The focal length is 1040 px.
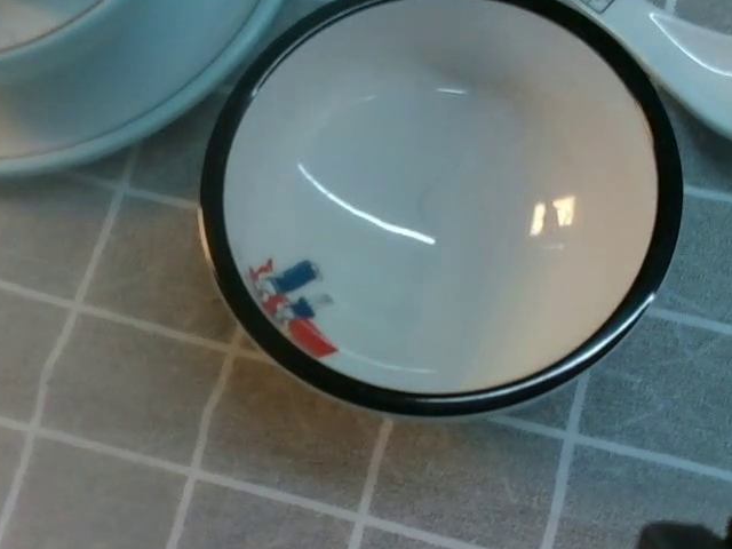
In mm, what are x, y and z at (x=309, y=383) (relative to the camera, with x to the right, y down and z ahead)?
(-13, 25, 233)

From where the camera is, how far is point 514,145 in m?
0.280

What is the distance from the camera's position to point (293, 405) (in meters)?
0.286

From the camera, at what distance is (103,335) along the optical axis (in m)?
0.296

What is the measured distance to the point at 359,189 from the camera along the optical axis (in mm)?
280

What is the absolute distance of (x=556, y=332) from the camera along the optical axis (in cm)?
24.3

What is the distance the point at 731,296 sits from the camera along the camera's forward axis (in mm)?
290

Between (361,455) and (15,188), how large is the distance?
0.437 ft

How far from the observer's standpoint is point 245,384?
0.289 meters

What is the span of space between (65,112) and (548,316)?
0.496ft

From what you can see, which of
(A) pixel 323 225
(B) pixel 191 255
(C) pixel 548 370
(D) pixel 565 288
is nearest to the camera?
(C) pixel 548 370

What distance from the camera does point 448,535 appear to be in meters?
0.272

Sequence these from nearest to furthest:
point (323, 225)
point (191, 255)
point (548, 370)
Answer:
1. point (548, 370)
2. point (323, 225)
3. point (191, 255)

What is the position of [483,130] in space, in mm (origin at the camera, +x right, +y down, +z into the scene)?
(31, -39, 283)

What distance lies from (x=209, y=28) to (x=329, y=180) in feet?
0.210

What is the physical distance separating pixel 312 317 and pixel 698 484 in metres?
0.111

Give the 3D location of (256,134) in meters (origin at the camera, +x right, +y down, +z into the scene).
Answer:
(-0.028, -0.035, 0.264)

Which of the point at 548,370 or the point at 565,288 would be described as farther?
the point at 565,288

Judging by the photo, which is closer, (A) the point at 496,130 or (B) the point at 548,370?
(B) the point at 548,370

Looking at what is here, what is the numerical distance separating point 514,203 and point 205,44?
0.334 ft

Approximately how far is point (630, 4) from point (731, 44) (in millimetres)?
32

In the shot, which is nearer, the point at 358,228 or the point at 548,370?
the point at 548,370

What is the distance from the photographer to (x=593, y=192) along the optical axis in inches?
10.37
